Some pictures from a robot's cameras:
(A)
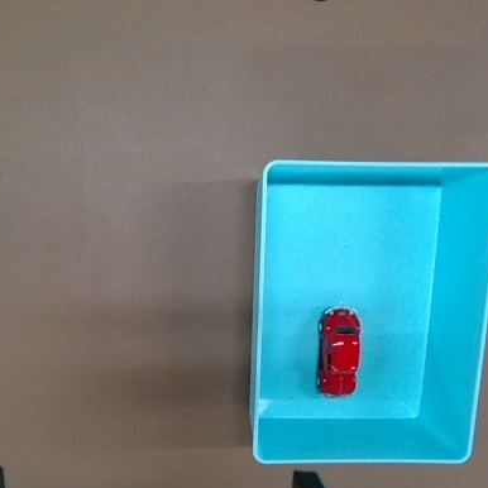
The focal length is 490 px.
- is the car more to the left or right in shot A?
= right
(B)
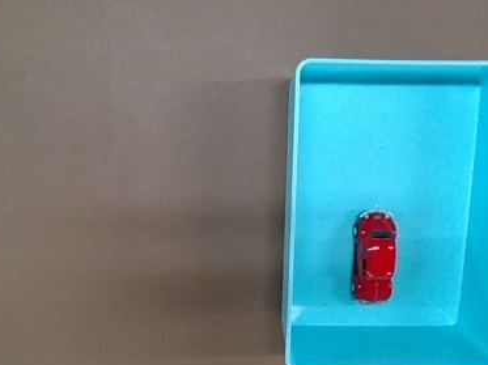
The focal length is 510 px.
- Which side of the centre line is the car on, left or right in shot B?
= right
